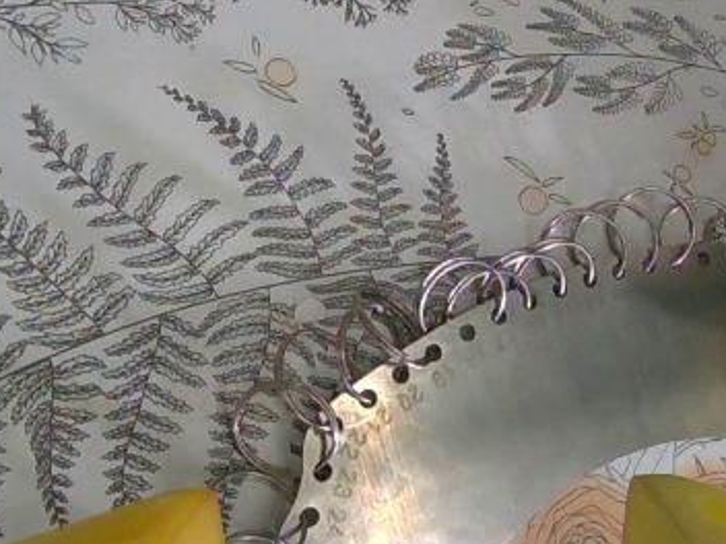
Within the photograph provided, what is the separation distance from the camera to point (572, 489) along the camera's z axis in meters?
0.201

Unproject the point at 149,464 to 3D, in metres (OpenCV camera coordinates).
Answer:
(-0.044, 0.040, 0.171)

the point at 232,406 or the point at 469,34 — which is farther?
the point at 469,34

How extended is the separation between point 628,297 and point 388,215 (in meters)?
0.071

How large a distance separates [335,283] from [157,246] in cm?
4.1

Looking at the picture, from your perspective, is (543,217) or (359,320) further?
(543,217)

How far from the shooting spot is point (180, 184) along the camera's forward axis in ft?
0.598

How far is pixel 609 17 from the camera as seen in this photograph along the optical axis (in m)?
0.230

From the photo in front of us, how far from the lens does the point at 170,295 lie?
17.8 centimetres

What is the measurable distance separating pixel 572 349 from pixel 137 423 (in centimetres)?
10.8

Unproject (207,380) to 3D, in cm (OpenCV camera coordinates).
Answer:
(-3.3, 2.3, 17.7)

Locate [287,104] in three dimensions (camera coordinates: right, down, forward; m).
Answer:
(-0.018, -0.041, 0.194)

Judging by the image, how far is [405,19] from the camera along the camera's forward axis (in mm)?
208

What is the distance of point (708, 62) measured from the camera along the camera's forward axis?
239 mm

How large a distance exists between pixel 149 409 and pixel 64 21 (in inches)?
3.46

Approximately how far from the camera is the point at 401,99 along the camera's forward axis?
20.4 centimetres

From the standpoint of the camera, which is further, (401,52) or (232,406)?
(401,52)

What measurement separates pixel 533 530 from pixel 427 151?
9.7cm

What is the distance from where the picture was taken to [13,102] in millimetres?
174

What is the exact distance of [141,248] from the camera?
0.177 m

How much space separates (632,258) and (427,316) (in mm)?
64
